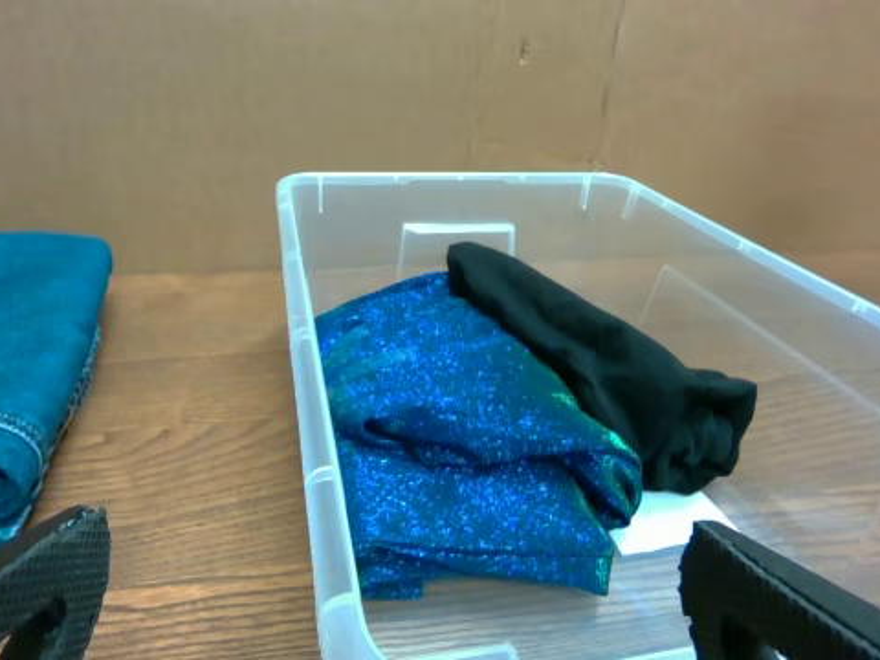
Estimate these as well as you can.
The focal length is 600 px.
Query: Pushing the container near (849, 492) from its left side in the image, would it travel toward the middle or the edge of the photo?
Result: the edge
Query: If the black garment near (677, 409) were pushed directly away from the centre of the photo, which way would it move in the image, left or right?
Result: right
